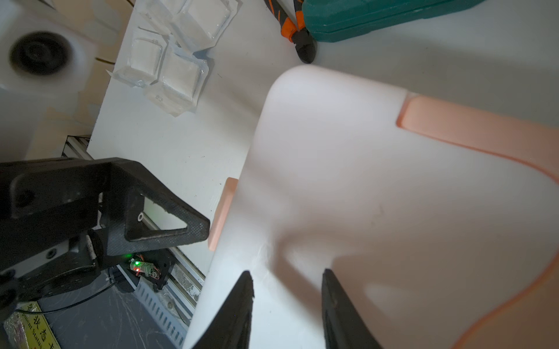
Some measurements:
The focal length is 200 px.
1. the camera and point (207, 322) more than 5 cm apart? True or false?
true
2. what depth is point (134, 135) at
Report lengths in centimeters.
37.5
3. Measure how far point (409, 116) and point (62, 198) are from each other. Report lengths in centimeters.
19.7
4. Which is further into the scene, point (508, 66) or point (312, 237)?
point (508, 66)
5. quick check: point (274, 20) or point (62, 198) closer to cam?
point (62, 198)
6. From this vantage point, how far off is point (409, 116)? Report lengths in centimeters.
9.1
